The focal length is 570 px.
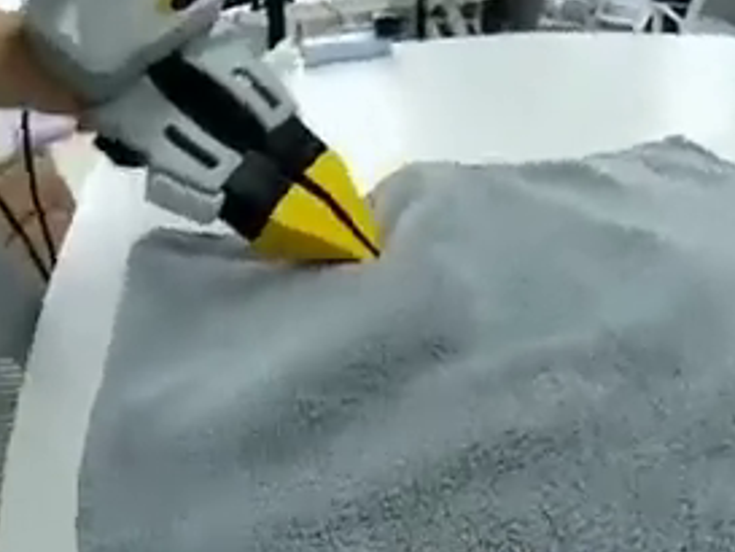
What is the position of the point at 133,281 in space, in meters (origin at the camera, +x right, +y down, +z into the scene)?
(-0.114, 0.001, 0.260)

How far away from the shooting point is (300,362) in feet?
0.63

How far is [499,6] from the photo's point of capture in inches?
90.72

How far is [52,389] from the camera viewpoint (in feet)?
0.67

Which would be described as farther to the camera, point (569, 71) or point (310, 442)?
point (569, 71)

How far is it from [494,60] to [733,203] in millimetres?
427

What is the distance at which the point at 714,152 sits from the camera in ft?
1.11

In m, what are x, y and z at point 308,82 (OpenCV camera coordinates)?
(-0.069, -0.213, 0.600)

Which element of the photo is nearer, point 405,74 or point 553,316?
point 553,316

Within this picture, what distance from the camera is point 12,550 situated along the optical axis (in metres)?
0.14

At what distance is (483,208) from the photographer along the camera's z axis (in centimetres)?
27.1

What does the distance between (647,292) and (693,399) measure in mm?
61

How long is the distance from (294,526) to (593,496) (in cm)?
7.8

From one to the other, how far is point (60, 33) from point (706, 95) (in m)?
0.55

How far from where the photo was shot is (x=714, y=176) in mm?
295

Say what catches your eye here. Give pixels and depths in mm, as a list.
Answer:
- towel (634,399): 154 mm

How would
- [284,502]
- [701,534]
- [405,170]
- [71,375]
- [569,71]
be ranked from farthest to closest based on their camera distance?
[569,71] → [405,170] → [71,375] → [284,502] → [701,534]

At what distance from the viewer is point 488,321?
0.20m
